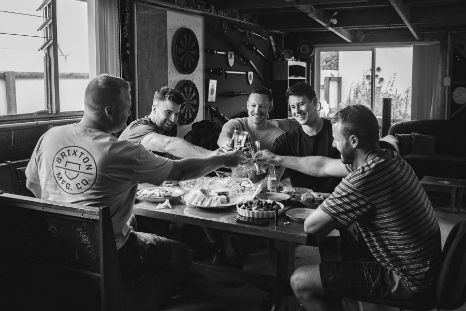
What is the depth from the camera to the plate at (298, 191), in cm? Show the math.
Edge pixels: (282, 189), (312, 192)
Actual size across the view ~ 20.0 cm
Size in the image = sqrt((312 - 282)**2 + (192 - 189)**2) = 30 px
Focal length ~ 450 px
Depth = focal length * actual size / size in the image = 450 * 20.0 / 30 = 300.0 cm
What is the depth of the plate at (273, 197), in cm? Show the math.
Edge pixels: (257, 194), (289, 199)
Actual size across the view ~ 20.2 cm
Size in the image = sqrt((289 - 257)**2 + (199 - 194)**2) = 32 px
Depth = focal length * actual size / size in the image = 450 * 20.2 / 32 = 284.1 cm
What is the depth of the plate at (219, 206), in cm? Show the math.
Edge pixels: (185, 204), (242, 200)
Actual size across the view ~ 34.2 cm
Size in the image = sqrt((242 - 185)**2 + (204 - 200)**2) = 57 px
Depth = focal length * actual size / size in the image = 450 * 34.2 / 57 = 270.0 cm
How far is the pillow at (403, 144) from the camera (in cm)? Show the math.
Edge pixels: (403, 134), (403, 155)
Actual size across the view ~ 34.9 cm
Size in the image = 155 - 134 = 21 px
Depth = focal length * actual size / size in the image = 450 * 34.9 / 21 = 747.9 cm
